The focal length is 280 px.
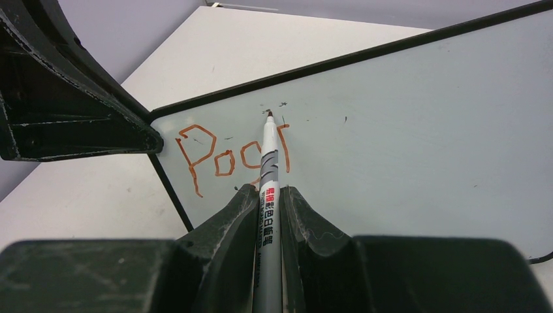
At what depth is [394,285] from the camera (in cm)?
2.9

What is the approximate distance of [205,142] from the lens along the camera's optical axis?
0.194 m

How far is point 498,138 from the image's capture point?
0.625 ft

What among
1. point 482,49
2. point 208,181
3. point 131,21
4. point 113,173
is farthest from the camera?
point 131,21

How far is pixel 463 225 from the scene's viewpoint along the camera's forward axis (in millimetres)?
225

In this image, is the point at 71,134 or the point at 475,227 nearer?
the point at 71,134

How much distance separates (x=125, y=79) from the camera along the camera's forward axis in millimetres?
601

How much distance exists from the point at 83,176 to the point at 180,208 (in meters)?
0.349

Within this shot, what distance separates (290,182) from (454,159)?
0.380 ft

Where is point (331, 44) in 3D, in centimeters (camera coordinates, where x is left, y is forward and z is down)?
(-9.9, 50.4, -20.0)

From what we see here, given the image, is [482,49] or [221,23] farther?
[221,23]

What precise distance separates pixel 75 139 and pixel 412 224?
0.816 ft

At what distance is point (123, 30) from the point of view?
590 mm

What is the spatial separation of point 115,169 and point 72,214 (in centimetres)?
8.8

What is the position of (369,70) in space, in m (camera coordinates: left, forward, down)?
(-0.056, 0.171, -0.052)

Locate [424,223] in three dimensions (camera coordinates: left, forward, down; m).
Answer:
(-0.117, 0.224, 0.053)

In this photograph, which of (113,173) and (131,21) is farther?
(131,21)

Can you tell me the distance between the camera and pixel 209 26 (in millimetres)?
643

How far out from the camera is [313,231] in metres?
0.083

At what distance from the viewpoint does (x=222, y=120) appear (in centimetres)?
18.7

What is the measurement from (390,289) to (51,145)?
8.20 inches

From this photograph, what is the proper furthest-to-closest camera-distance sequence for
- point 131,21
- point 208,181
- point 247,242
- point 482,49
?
point 131,21, point 208,181, point 482,49, point 247,242

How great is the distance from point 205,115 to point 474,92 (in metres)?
0.172
